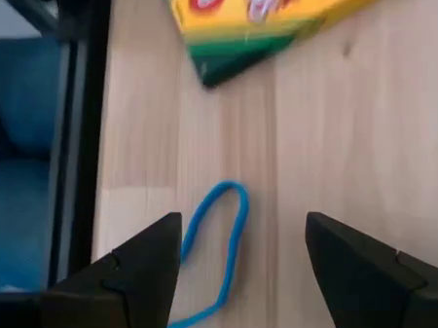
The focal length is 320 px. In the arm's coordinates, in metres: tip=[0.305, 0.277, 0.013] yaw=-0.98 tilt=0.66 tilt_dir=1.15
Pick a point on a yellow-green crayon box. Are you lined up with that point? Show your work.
Yellow-green crayon box: pixel (272, 27)
Where the gripper would land, going straight down: (265, 227)
Error right in the picture ≈ 0.009 m
Error up in the picture ≈ 0.083 m
Picture right, in the arm's axes = (cos(yaw), sin(yaw)) = (cos(-0.98), sin(-0.98)) = (0.557, -0.830)
Picture up, in the arm's axes = (-sin(yaw), cos(yaw)) = (0.830, 0.557)
Move = error right × picture right + error up × picture up = 0.009 × (0.557, -0.830) + 0.083 × (0.830, 0.557) = (0.074, 0.039) m
New position = tip + move = (0.305, 0.277) + (0.074, 0.039) = (0.379, 0.316) m
Distance to move = √(0.074² + 0.039²) = 0.084 m
Lined up (within 0.02 m)? 0.084 ≥ 0.02, so no
